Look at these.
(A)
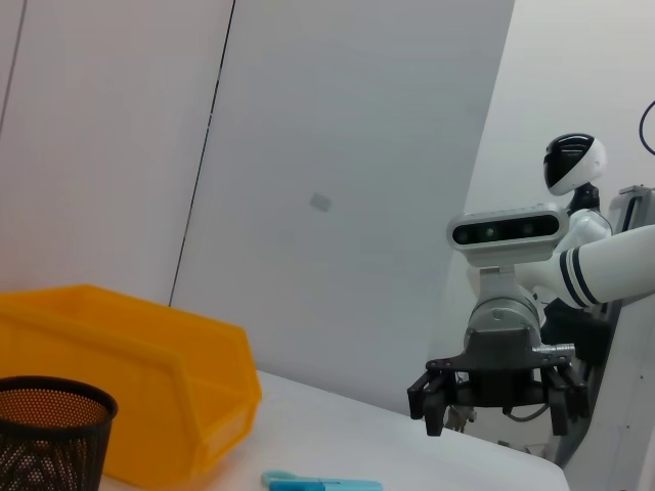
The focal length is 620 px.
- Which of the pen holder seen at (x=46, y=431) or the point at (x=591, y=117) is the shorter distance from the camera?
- the pen holder seen at (x=46, y=431)
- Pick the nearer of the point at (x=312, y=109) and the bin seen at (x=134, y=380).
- the bin seen at (x=134, y=380)
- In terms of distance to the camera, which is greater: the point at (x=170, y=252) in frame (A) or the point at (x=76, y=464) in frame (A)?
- the point at (x=170, y=252) in frame (A)
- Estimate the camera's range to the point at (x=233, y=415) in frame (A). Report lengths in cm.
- 54.8 centimeters
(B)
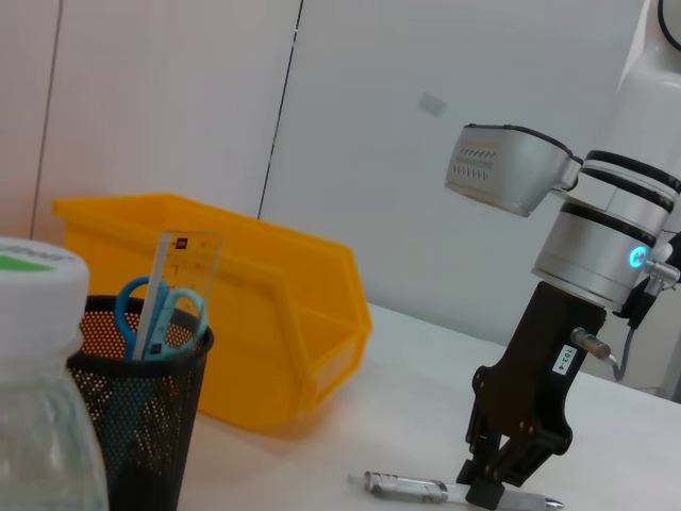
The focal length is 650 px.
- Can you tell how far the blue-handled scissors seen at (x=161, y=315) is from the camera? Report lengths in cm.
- 28.8 centimeters
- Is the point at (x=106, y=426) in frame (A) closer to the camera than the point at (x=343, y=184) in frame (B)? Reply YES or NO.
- YES
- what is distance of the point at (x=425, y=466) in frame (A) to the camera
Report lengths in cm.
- 69.3 centimeters
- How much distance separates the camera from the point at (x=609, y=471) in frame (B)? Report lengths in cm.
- 51.9 centimeters
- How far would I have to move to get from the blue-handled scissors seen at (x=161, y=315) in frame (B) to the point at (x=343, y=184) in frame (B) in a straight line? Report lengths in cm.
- 59.0 centimeters
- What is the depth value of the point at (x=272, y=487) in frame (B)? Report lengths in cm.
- 39.3 centimeters
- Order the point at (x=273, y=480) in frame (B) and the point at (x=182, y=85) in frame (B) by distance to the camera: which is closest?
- the point at (x=273, y=480) in frame (B)
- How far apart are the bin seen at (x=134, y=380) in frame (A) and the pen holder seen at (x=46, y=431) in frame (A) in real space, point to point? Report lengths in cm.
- 15.2 centimeters
